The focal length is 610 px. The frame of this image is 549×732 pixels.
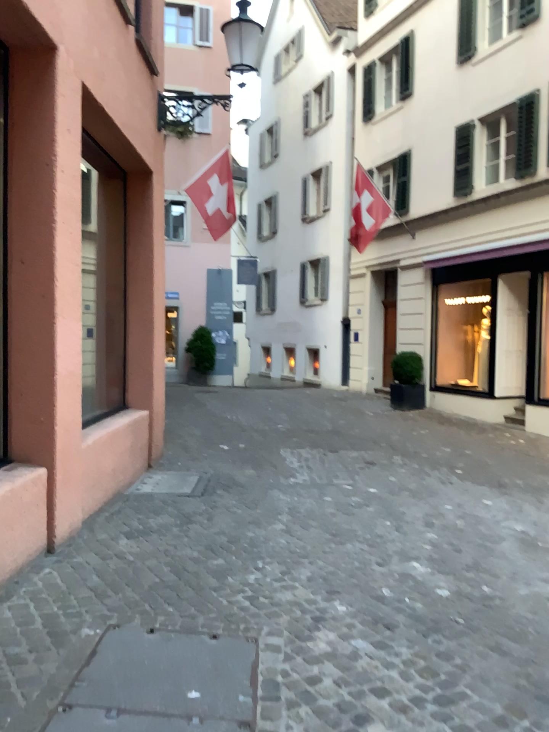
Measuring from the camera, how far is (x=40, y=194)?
3848 millimetres

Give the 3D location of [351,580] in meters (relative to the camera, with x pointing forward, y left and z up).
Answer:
(3.65, -0.47, -1.33)

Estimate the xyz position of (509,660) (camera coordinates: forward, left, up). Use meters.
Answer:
(2.83, -1.09, -1.40)

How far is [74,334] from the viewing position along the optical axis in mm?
4199

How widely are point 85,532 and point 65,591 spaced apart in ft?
3.32

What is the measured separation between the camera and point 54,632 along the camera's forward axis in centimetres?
273

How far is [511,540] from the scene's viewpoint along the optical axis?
15.6 feet

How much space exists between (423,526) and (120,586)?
2555 millimetres

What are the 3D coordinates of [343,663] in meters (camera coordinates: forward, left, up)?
(2.67, -0.31, -1.34)

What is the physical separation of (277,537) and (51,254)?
8.06 feet

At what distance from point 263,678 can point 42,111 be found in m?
3.45

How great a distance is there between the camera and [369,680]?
100 inches

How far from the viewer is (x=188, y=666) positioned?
254 centimetres

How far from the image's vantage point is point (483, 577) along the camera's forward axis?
3.91 m

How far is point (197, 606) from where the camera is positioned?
3.13 meters

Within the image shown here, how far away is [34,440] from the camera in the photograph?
153 inches
